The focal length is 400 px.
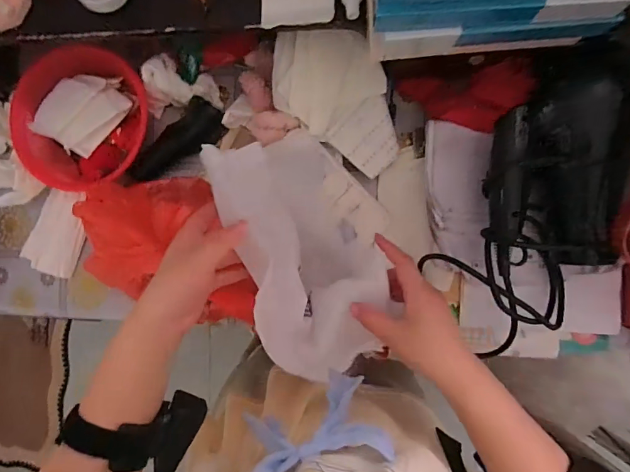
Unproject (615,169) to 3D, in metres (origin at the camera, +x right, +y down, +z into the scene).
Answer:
(0.277, -0.061, 0.415)

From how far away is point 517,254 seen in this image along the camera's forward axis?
43.8cm

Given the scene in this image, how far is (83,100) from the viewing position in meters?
0.471

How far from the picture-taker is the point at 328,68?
1.517 ft

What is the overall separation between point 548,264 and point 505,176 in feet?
0.390

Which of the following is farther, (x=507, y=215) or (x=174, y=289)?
(x=507, y=215)

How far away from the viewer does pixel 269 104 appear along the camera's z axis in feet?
1.547

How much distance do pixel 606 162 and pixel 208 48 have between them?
44.4cm

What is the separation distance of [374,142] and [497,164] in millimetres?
133

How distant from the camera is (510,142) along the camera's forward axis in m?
0.426

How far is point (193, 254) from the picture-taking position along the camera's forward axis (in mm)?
320

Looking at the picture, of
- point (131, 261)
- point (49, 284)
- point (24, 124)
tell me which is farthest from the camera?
point (49, 284)

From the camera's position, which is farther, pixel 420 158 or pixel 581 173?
pixel 420 158

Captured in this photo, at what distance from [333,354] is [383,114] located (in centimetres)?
28.0

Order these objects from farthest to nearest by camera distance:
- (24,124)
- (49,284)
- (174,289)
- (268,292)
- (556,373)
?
(556,373) → (49,284) → (24,124) → (268,292) → (174,289)

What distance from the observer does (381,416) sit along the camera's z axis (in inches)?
15.53

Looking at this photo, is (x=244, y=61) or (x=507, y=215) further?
(x=244, y=61)

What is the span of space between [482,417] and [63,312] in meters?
0.517

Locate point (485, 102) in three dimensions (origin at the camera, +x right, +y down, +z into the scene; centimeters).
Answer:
(18.2, -14.4, 47.0)

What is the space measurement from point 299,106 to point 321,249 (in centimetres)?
17.2

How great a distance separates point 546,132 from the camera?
1.459ft

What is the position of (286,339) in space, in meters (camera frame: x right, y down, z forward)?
(-0.028, 0.094, 0.359)

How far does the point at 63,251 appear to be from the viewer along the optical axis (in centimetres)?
49.9
